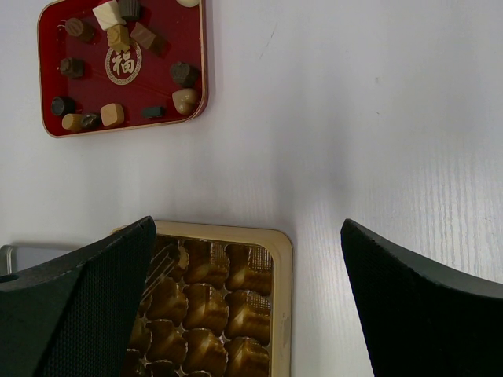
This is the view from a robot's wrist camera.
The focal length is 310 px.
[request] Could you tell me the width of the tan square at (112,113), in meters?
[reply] Maybe 0.028 meters.
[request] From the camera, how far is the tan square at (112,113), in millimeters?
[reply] Maybe 357 millimeters.
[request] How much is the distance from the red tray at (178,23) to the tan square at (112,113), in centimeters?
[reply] approx 12.6 centimeters
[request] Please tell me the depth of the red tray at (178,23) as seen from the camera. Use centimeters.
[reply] It's about 33.3 centimeters away.
